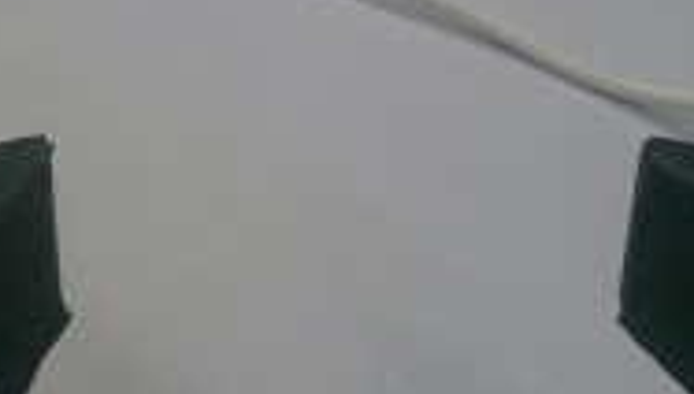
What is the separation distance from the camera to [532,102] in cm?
28.2

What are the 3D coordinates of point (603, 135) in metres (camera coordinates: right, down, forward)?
(0.083, -0.021, 0.275)

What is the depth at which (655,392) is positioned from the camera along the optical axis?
205 mm

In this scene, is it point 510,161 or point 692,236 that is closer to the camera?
point 692,236

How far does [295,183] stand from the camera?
0.773 feet

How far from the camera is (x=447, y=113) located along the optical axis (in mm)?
270

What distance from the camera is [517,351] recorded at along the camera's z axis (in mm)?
207

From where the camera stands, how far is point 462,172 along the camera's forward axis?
0.822ft

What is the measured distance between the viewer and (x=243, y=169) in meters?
0.237

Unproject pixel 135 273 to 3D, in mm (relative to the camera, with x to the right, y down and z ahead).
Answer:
(-54, 19, 204)

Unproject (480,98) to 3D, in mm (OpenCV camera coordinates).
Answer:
(45, -34, 280)

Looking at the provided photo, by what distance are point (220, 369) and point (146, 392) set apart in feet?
0.058

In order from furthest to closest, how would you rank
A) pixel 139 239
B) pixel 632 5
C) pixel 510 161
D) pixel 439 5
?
pixel 632 5
pixel 439 5
pixel 510 161
pixel 139 239

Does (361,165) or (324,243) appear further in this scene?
(361,165)

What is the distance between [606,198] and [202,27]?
0.481 ft

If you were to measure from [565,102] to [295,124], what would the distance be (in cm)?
9.6

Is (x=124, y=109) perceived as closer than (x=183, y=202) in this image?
No

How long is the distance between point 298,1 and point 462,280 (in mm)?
139

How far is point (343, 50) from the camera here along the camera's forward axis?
0.945 feet

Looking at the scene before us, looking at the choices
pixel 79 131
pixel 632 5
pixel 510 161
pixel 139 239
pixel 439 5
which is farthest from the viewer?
pixel 632 5

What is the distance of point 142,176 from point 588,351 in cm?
12.6

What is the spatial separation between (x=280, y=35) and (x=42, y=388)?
15.7 cm

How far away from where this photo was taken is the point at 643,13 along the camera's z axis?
338 millimetres
